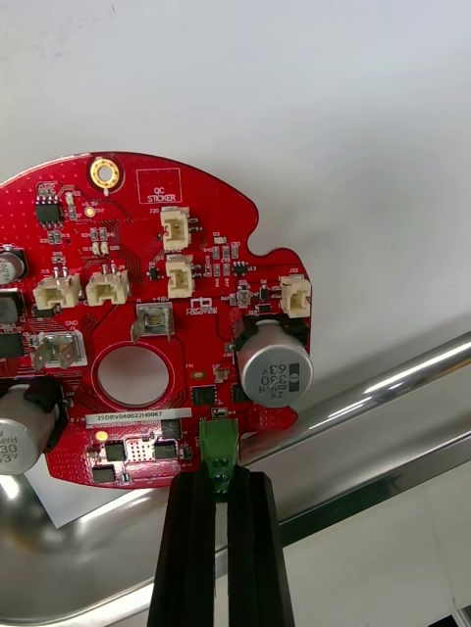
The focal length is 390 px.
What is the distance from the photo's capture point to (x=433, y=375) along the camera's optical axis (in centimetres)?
14.6

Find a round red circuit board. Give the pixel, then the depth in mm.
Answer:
(147,314), 99 mm

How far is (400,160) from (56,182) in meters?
0.106

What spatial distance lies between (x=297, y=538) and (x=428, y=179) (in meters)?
0.126

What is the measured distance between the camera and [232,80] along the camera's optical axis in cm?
11.2

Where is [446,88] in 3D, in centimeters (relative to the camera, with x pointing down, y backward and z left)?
(-6.9, -12.2, -7.1)

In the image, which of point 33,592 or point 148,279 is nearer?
point 148,279

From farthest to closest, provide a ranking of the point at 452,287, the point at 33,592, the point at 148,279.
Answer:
the point at 452,287 → the point at 33,592 → the point at 148,279

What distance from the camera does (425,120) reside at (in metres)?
0.124

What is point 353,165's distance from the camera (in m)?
0.124

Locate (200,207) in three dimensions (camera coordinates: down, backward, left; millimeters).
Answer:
(-23, -92, 6)

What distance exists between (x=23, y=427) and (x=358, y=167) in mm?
121

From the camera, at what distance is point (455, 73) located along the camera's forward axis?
0.121m

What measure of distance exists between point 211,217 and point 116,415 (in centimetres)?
6.1

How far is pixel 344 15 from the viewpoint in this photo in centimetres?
11.2

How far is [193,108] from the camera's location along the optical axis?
0.112 metres

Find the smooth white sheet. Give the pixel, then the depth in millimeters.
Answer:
(323, 108), 118 millimeters

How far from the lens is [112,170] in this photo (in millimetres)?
86

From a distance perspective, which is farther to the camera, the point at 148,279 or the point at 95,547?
the point at 95,547
